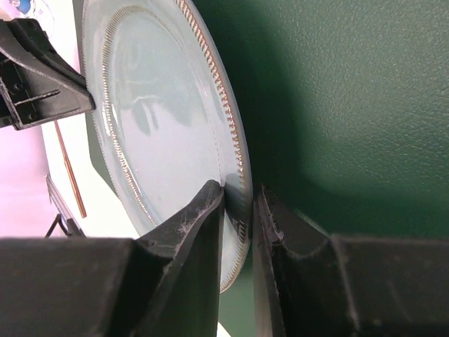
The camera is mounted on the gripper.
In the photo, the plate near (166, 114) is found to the left of the gripper.
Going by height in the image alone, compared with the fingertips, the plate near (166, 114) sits higher.
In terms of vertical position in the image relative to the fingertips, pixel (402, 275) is further down.
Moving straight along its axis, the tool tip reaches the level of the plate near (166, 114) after 5.8 cm.
